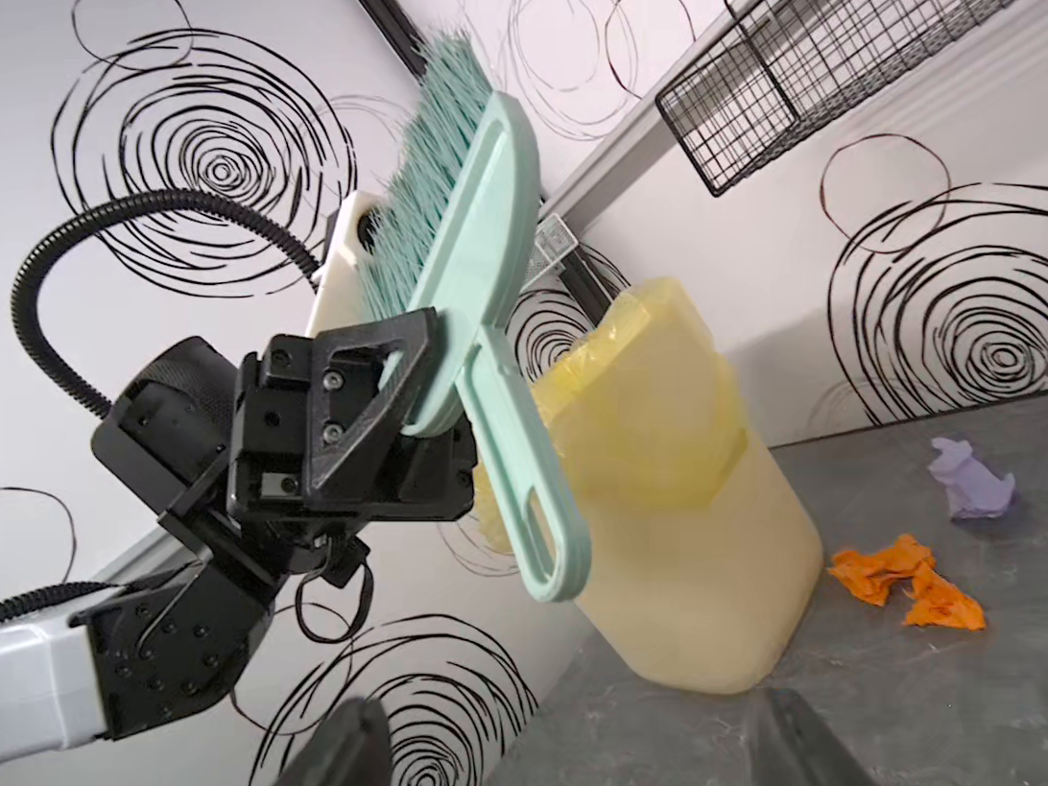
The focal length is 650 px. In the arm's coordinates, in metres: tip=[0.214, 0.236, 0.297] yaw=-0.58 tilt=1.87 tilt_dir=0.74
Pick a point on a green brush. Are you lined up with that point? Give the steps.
Green brush: at (456, 221)
Spot straight below the gripper: below the image
Gap right in the image: about 0.024 m
Gap up in the image: about 0.135 m
Image right, in the arm's axes = (cos(yaw), sin(yaw)) = (cos(-0.58), sin(-0.58)) = (0.836, -0.548)
Image up, in the arm's axes = (-sin(yaw), cos(yaw)) = (0.548, 0.836)
Move = gap right * image right + gap up * image up = 0.024 * (0.836, -0.548) + 0.135 * (0.548, 0.836) = (0.094, 0.100) m
New position = tip + move = (0.214, 0.236) + (0.094, 0.100) = (0.308, 0.336) m
Length of the move = sqrt(0.094^2 + 0.100^2) = 0.137 m
Lined up (within 0.02 m)? 0.137 >= 0.02, so no
